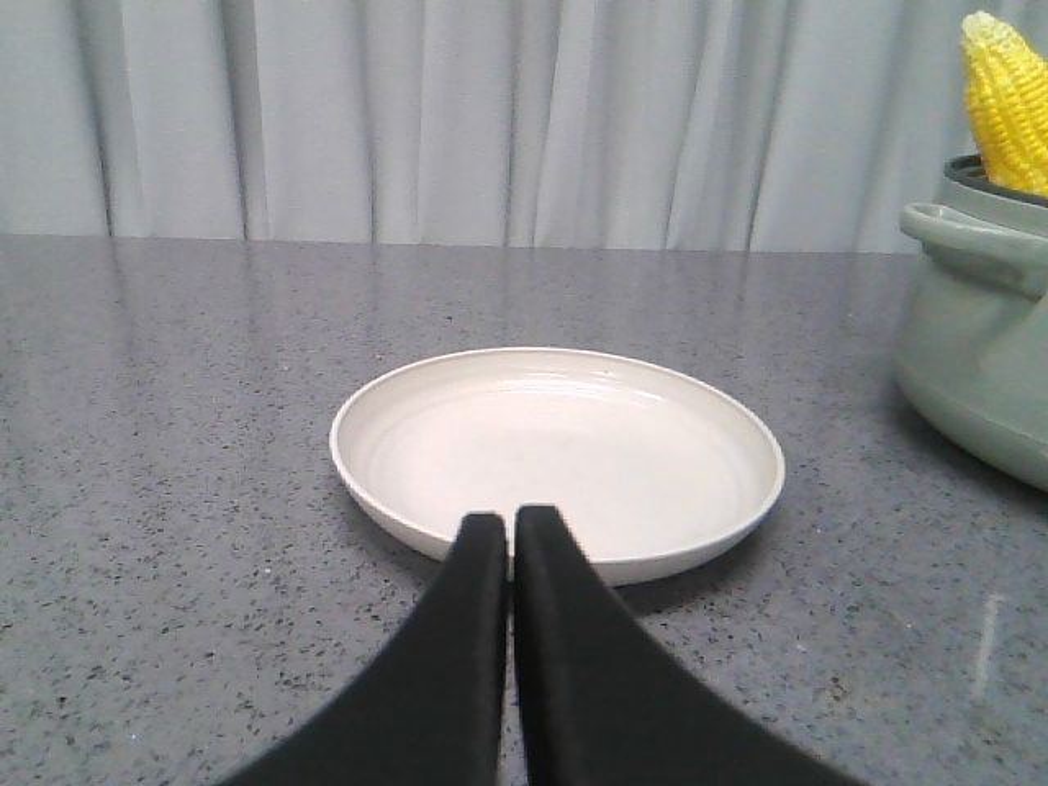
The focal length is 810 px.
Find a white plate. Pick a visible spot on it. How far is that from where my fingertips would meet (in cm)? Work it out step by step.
Where the fingertips would meet: pixel (508, 562), depth ≈ 12.0 cm
White plate: pixel (555, 451), depth ≈ 39.0 cm
Ahead = object depth - fingertip depth = 39.0 - 12.0 = 27.0 cm
Right of the fingertips ≈ 2.3 cm
Down from the fingertips ≈ 1.4 cm
Straight-line distance = √(ahead² + right² + down²) = √(27.0² + 2.3² + 1.4²) = 27.1 cm
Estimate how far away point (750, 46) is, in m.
0.75
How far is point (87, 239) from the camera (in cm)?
75.5
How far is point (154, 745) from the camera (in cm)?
23.4
